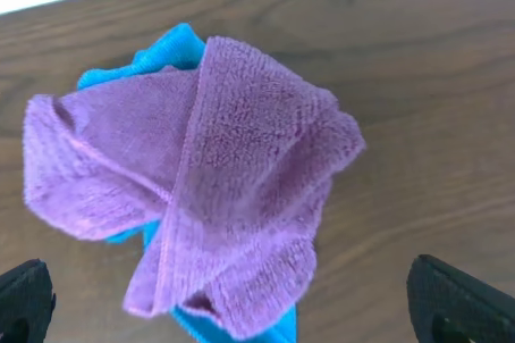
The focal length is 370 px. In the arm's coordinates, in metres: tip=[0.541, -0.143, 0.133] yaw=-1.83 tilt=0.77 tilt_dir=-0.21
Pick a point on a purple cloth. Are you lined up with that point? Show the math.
Purple cloth: pixel (202, 177)
Where the gripper would land, going straight down: (230, 285)
Error right in the picture ≈ -0.013 m
Error up in the picture ≈ 0.048 m
Picture right, in the arm's axes = (cos(yaw), sin(yaw)) = (cos(-1.83), sin(-1.83)) = (-0.256, -0.967)
Picture up, in the arm's axes = (-sin(yaw), cos(yaw)) = (0.967, -0.256)
Move = error right · picture right + error up · picture up = -0.013 · (-0.256, -0.967) + 0.048 · (0.967, -0.256) = (0.050, 0.000) m
Goal = tip + move = (0.541, -0.143) + (0.050, 0.000) = (0.591, -0.143) m
Distance to move = √(0.050² + 0.000²) = 0.050 m
Lined up (within 0.02 m)? 0.050 ≥ 0.02, so no
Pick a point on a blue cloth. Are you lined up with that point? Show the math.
Blue cloth: pixel (165, 52)
Where the gripper would land, going straight down: (230, 285)
Error right in the picture ≈ -0.037 m
Error up in the picture ≈ 0.126 m
Picture right, in the arm's axes = (cos(yaw), sin(yaw)) = (cos(-1.83), sin(-1.83)) = (-0.256, -0.967)
Picture up, in the arm's axes = (-sin(yaw), cos(yaw)) = (0.967, -0.256)
Move = error right · picture right + error up · picture up = -0.037 · (-0.256, -0.967) + 0.126 · (0.967, -0.256) = (0.131, 0.004) m
Goal = tip + move = (0.541, -0.143) + (0.131, 0.004) = (0.672, -0.139) m
Distance to move = √(0.131² + 0.004²) = 0.131 m
Lined up (within 0.02 m)? 0.131 ≥ 0.02, so no
